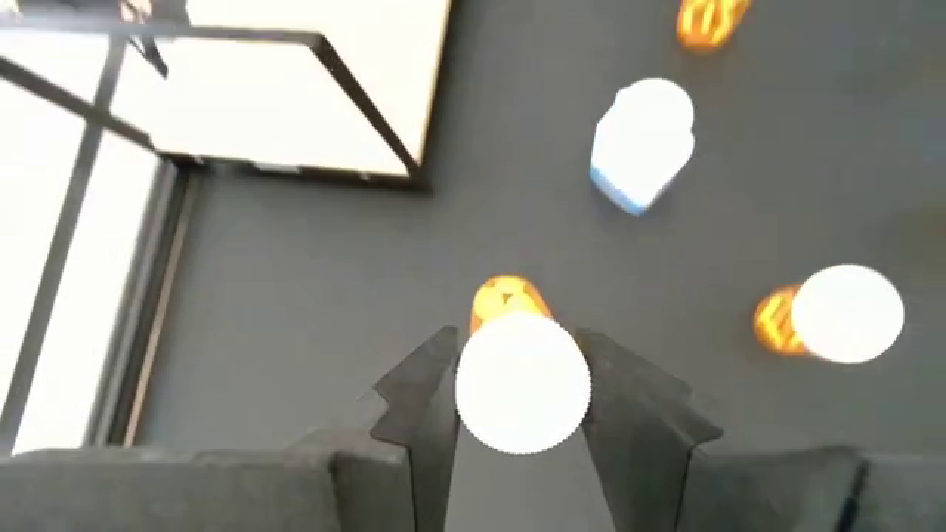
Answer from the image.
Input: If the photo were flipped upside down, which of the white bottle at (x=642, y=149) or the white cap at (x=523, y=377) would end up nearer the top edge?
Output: the white cap
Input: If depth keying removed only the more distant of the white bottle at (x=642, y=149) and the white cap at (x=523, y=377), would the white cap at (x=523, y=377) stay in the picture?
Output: yes
